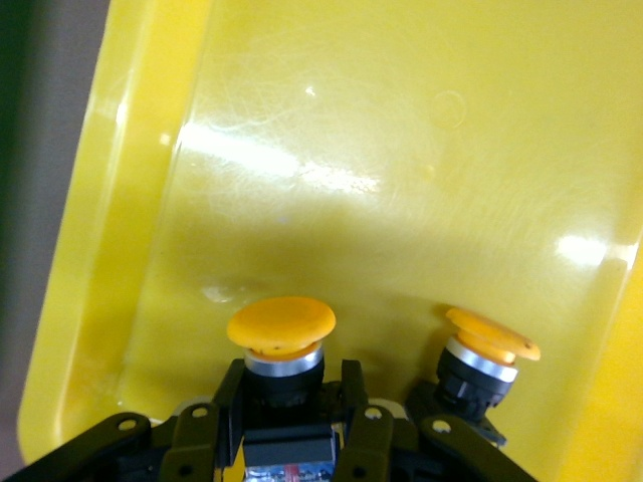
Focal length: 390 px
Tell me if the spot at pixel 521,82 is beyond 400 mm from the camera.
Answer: No
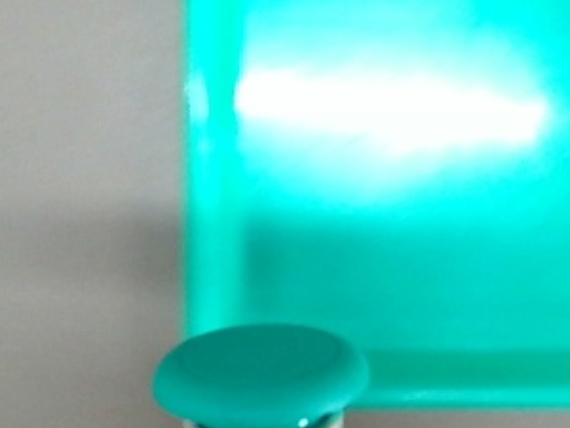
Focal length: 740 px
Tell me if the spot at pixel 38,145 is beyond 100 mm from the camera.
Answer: Yes
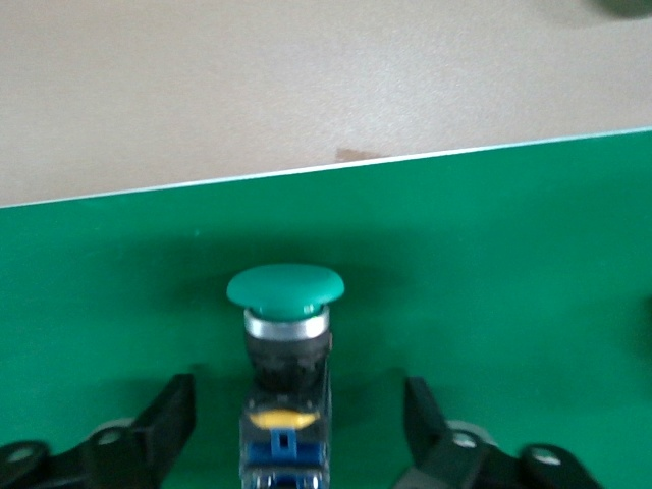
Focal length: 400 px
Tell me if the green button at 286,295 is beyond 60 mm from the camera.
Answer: Yes
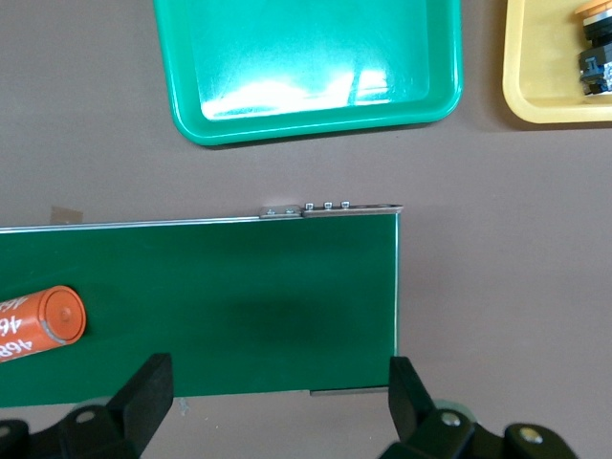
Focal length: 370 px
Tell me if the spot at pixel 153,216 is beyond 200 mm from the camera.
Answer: Yes
